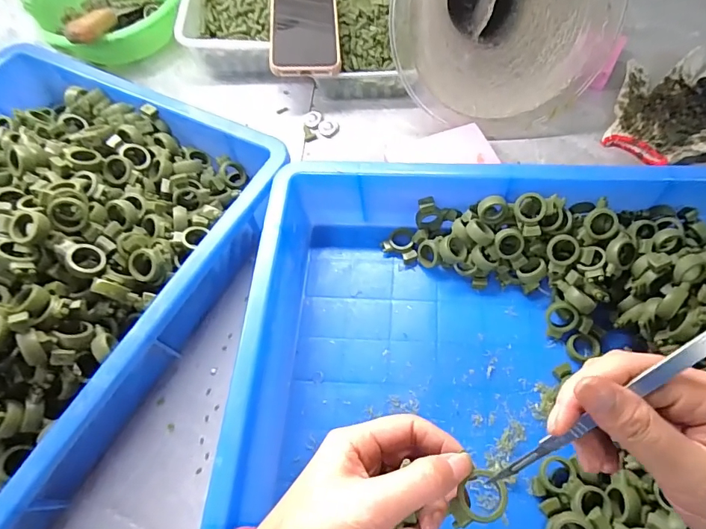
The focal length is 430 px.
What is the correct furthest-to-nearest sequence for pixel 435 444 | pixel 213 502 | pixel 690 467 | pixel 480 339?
pixel 480 339
pixel 213 502
pixel 435 444
pixel 690 467

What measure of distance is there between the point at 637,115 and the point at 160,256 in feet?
1.731

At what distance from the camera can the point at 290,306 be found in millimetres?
399

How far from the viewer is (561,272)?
373 millimetres

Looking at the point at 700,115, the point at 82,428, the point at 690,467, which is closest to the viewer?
the point at 690,467

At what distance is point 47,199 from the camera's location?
37.4 cm

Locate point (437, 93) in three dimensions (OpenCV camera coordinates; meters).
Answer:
(0.095, -0.188, 0.491)

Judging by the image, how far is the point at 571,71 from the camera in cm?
45.4

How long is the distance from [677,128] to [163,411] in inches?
24.24

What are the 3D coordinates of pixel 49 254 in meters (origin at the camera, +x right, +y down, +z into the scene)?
(-0.237, -0.007, 0.365)

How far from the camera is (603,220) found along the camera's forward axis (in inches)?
14.75

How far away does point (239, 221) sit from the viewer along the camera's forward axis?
399 millimetres

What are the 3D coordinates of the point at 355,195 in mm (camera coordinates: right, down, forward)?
(4, -66, 427)

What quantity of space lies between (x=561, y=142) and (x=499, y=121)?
7.7 centimetres

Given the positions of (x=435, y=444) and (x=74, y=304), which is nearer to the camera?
(x=435, y=444)

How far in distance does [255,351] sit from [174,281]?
0.095 meters

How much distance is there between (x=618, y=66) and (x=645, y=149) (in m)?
0.138

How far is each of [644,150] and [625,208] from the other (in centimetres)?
12.2

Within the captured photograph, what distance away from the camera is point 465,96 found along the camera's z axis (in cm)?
49.9

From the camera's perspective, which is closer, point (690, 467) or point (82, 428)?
point (690, 467)

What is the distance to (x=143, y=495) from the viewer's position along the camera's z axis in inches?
14.27

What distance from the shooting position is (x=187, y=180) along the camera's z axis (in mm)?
436
